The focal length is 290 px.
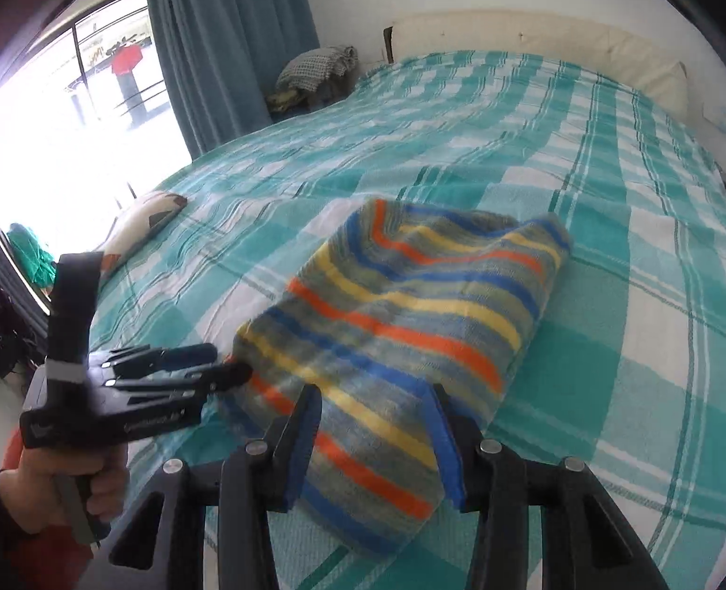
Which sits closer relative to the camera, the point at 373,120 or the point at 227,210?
the point at 227,210

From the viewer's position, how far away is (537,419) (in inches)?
4.93

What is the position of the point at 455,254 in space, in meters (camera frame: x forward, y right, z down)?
(0.212, 0.070, -0.031)

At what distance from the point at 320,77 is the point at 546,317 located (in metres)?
2.173

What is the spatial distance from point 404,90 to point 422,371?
1339 mm

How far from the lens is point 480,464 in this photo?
2.60 inches

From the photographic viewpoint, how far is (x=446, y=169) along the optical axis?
0.328 metres

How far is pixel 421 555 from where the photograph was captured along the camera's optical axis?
92 millimetres

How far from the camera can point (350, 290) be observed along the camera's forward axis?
214 mm

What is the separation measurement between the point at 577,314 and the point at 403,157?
367 mm

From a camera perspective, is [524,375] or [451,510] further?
[524,375]

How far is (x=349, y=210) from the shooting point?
12.61 inches

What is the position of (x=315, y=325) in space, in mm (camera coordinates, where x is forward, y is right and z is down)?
(202, -33, 21)

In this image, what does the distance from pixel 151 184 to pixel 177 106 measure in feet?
1.883

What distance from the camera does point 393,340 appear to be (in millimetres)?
169

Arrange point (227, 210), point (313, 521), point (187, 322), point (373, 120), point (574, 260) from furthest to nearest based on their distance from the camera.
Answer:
point (373, 120)
point (227, 210)
point (187, 322)
point (574, 260)
point (313, 521)

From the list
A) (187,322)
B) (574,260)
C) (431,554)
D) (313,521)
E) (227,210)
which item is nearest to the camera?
(431,554)

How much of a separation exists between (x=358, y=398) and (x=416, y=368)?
0.116 ft

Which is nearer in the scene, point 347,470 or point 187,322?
point 347,470

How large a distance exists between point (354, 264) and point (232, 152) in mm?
974

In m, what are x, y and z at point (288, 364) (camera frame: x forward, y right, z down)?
(0.186, -0.050, 0.046)

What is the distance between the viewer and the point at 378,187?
1.140 feet

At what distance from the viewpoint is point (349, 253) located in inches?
9.18
